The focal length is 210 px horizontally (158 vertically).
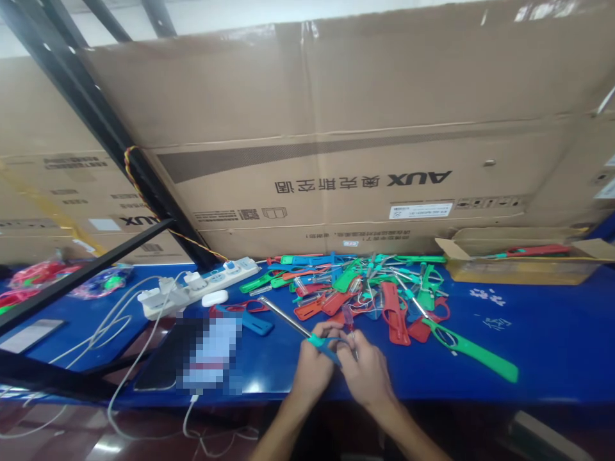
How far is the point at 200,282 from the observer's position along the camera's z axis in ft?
1.794

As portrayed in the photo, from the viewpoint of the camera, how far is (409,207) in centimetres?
49.0

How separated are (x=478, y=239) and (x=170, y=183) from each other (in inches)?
31.13

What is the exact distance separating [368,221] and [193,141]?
448mm

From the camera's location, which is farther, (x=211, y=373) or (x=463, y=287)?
(x=463, y=287)

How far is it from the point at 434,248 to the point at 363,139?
0.455 metres

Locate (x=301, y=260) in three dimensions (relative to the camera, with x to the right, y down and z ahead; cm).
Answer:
(-1.6, 11.4, 59.1)

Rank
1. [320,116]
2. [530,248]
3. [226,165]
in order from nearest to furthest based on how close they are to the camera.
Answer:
[320,116] < [226,165] < [530,248]

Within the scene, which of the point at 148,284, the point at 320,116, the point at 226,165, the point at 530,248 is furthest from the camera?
the point at 148,284

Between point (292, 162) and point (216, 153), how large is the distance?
0.159m

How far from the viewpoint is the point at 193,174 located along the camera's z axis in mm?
477

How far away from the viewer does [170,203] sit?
52.1 centimetres

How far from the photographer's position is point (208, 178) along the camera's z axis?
1.576 feet

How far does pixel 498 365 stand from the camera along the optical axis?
12.85 inches

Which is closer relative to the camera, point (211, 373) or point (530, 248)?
point (211, 373)

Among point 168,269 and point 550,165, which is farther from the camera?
point 168,269

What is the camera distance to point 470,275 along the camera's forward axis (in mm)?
484

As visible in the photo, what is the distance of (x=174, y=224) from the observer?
0.546 meters

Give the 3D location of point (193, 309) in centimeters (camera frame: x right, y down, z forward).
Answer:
(-27.1, 25.1, 51.1)

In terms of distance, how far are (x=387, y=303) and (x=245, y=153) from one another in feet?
1.712

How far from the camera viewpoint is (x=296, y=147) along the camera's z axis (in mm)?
410

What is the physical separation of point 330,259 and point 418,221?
0.270m

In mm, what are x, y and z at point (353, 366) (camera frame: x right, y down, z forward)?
(66, 256, 289)
